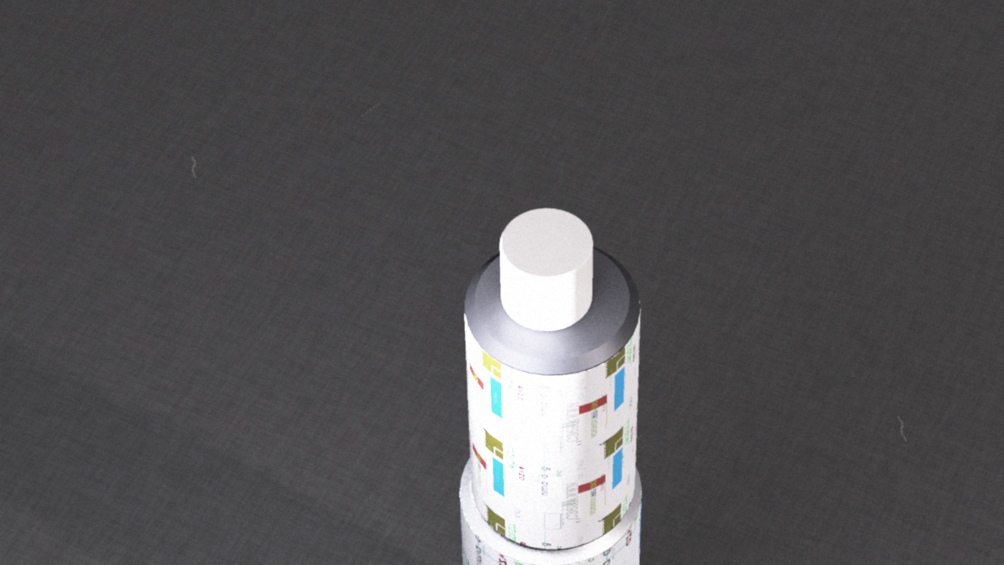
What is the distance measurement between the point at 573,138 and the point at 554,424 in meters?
0.47

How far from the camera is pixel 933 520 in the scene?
1.43 metres

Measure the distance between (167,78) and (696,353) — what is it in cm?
33.6

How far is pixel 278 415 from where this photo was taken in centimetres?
147.6

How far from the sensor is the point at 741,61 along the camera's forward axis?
1623 millimetres

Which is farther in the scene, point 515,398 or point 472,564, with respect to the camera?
point 472,564

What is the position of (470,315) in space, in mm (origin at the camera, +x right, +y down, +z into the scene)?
(-12, 12, 1129)

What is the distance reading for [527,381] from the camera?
111.8 cm

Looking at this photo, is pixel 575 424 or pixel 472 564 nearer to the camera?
pixel 575 424

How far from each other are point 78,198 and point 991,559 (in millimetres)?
505

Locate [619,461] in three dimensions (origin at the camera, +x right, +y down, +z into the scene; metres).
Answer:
(0.046, 0.070, 1.176)

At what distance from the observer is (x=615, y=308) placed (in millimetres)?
1127

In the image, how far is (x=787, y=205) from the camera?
61.33 inches

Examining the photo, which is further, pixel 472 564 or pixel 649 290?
pixel 649 290

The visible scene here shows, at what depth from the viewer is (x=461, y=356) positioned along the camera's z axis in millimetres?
1498

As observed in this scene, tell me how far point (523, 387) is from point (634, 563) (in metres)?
0.15

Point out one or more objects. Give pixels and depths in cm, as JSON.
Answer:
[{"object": "can", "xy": [554, 412], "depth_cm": 113.1}]

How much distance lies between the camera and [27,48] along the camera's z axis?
1638 mm
